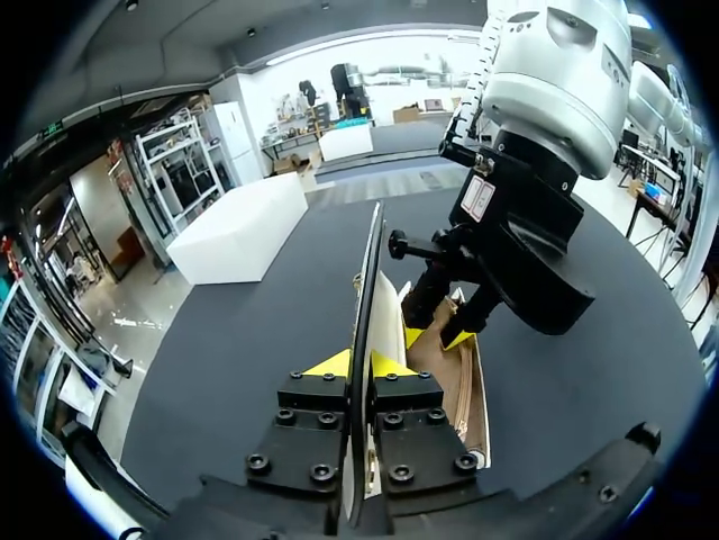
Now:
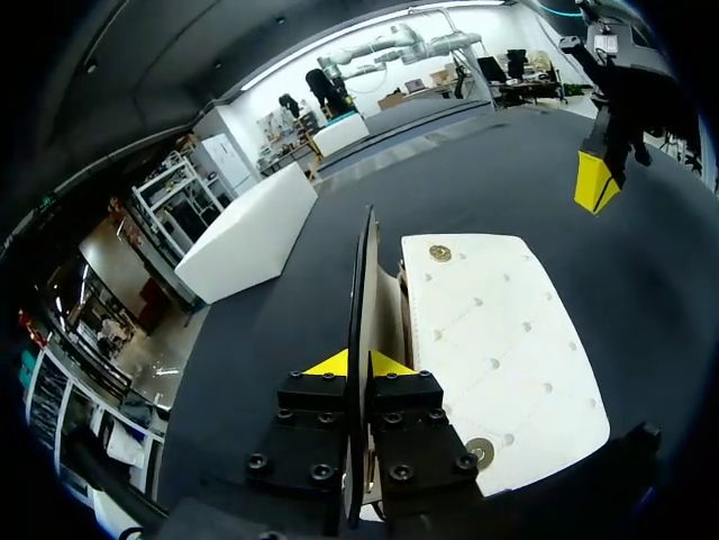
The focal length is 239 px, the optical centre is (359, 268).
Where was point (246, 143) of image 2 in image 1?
[256, 117]
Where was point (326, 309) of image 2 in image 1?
[293, 325]
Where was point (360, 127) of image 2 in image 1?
[366, 141]
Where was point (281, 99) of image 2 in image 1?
[301, 84]
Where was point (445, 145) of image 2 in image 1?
[435, 192]
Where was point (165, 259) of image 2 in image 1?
[150, 213]
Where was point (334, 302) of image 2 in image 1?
[301, 320]
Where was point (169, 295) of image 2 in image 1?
[144, 248]
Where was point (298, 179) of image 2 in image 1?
[294, 189]
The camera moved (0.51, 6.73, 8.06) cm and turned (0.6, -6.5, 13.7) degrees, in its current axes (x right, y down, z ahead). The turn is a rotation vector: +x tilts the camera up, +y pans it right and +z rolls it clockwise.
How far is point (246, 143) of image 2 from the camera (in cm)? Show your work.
In image 1: (256, 117)
Lens distortion: too large to triangulate
Depth ≈ 427.1 cm
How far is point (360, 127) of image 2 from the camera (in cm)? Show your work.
In image 1: (366, 141)
Lens distortion: too large to triangulate
Depth ≈ 129.8 cm
